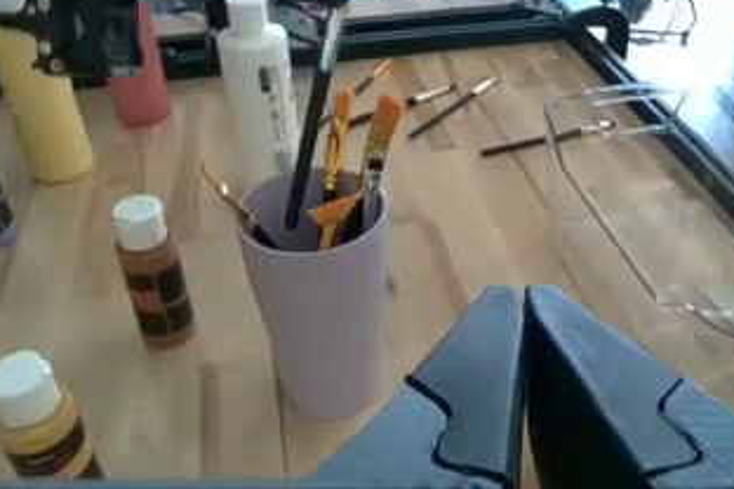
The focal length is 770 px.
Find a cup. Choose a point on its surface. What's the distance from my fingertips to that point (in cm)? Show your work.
Where the fingertips would meet: at (536, 327), depth ≈ 10.9 cm
Cup: at (318, 285), depth ≈ 37.8 cm
Ahead = object depth - fingertip depth = 37.8 - 10.9 = 26.9 cm
Right of the fingertips ≈ -8.1 cm
Down from the fingertips ≈ 2.5 cm
Total distance = √(ahead² + right² + down²) = √(26.9² + (-8.1)² + 2.5²) = 28.2 cm
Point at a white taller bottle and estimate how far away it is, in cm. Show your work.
Pixel: (250, 43)
Edge pixels: (227, 94), (290, 83)
Apparent span = √((290 - 227)² + (94 - 83)²) = 64 px
Real span ≈ 4.6 cm
Distance = focal length × real span / apparent span = 770 × 4.6 / 64 = 55.3 cm
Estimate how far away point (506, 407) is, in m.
0.07
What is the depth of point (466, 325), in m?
0.09
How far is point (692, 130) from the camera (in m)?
0.68
